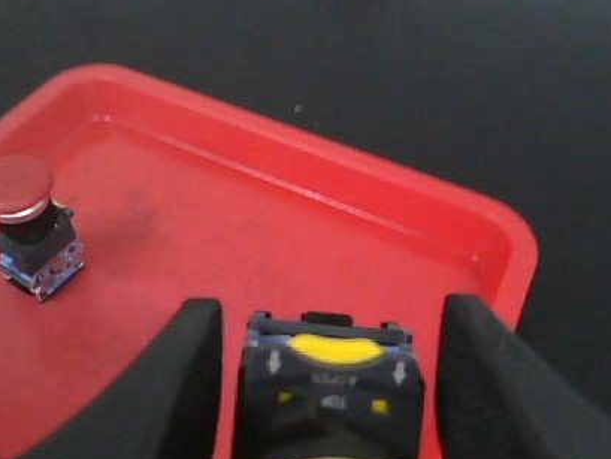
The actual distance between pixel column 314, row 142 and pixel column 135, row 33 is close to 21.4 centimetres.
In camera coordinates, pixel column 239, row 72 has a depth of 55.9 centimetres.
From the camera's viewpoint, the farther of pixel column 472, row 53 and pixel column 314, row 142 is pixel column 472, row 53.
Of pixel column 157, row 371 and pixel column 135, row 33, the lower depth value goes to pixel column 157, row 371.
